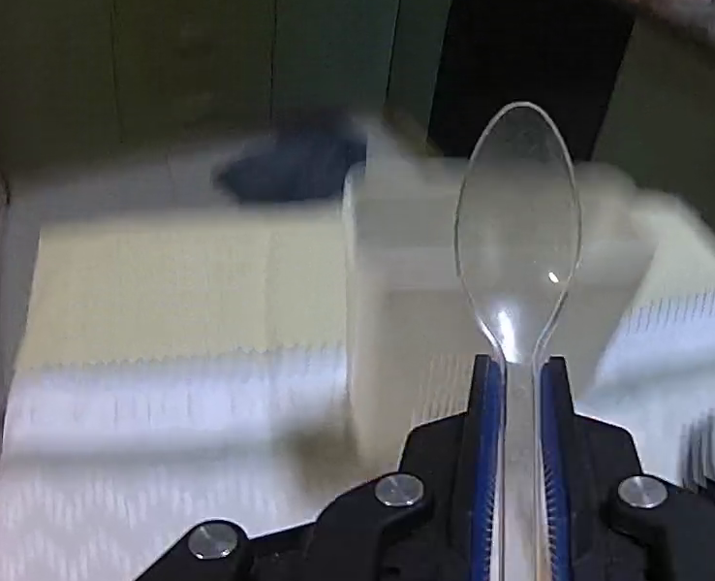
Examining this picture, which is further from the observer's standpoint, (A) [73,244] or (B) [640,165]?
(B) [640,165]

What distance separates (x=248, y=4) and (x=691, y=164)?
4.049 ft

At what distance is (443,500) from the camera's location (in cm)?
8.5

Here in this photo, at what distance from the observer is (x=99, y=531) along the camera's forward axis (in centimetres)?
30.5

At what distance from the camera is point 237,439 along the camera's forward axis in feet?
1.166

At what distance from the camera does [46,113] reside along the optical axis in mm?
1500

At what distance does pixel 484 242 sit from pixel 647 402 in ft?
1.022

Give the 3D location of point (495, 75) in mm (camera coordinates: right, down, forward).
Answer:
(324, -527, 1366)

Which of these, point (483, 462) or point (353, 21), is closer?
point (483, 462)

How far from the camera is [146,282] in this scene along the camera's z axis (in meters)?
0.442

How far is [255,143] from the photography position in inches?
74.14

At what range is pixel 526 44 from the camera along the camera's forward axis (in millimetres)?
1227

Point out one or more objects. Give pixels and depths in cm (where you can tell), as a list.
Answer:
- fork tines (701, 448): 34.7 cm
- clear plastic spoon (519, 215)

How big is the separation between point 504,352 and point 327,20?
1730 mm

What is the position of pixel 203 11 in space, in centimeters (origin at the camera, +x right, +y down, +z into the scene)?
(-46.1, -73.5, 148.4)

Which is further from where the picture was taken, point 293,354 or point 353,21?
point 353,21

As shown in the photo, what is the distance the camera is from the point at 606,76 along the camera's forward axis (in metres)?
1.038

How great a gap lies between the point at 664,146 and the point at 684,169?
5.9 cm
